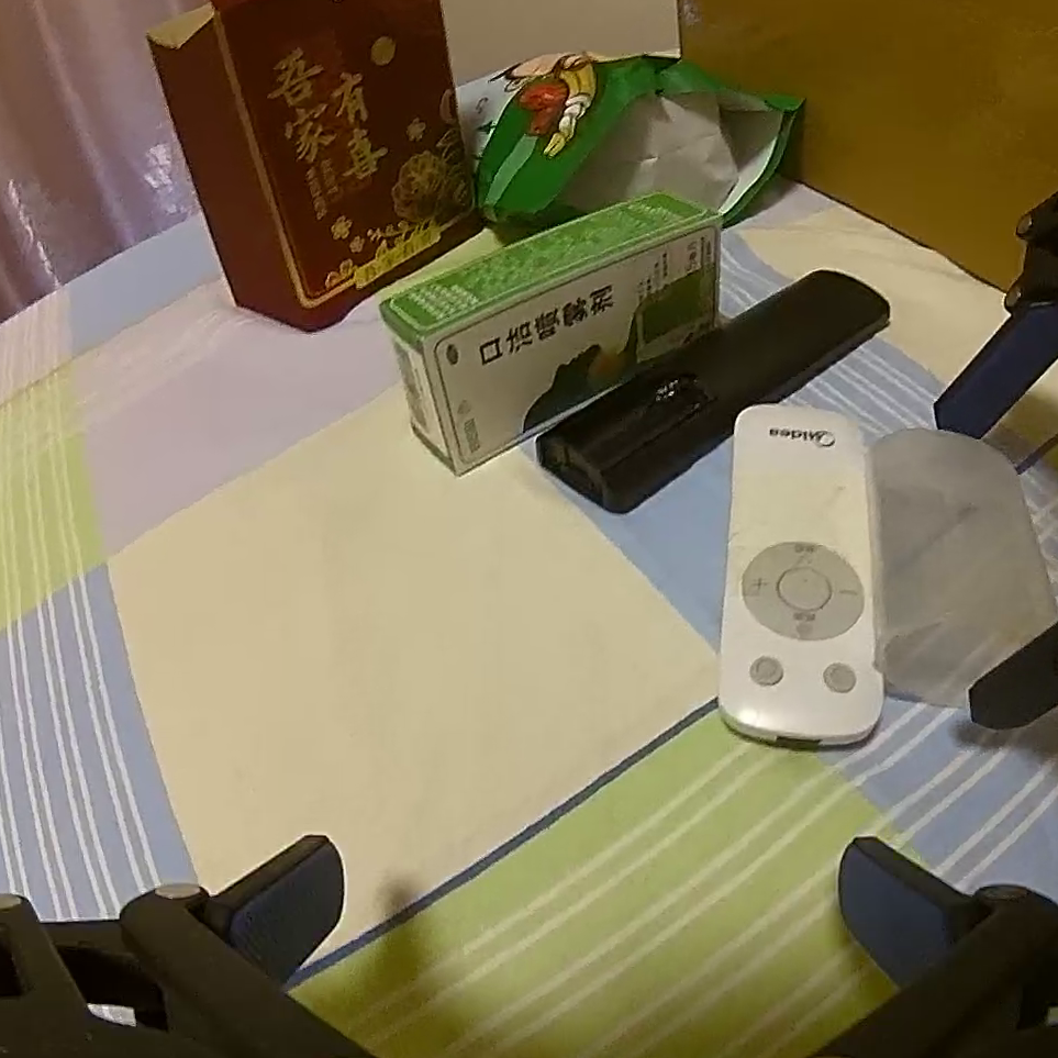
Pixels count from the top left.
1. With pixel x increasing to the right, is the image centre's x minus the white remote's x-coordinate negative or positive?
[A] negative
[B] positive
A
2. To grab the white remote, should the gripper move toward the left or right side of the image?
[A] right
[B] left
A
